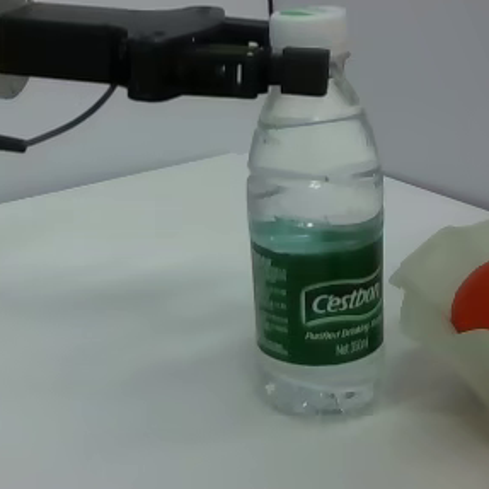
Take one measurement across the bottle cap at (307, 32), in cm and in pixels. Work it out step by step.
Actual size ≈ 3.0 cm
Opposite edges: (272, 35), (347, 30)
Size in pixels = √((347 - 272)² + (35 - 30)²) = 75 px
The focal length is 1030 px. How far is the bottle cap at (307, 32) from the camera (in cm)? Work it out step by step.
Distance = focal length · actual size / size in pixels = 1030 · 3.0 / 75 = 41.2 cm
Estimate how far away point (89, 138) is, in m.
0.914
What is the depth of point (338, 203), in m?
0.435
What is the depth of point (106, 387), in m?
0.535
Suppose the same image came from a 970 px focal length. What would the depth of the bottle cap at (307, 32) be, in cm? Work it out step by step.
Distance = focal length · actual size / size in pixels = 970 · 3.0 / 75 = 38.8 cm
